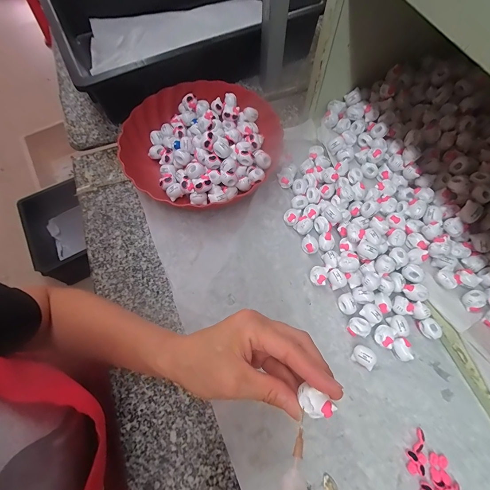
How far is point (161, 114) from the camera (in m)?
0.409
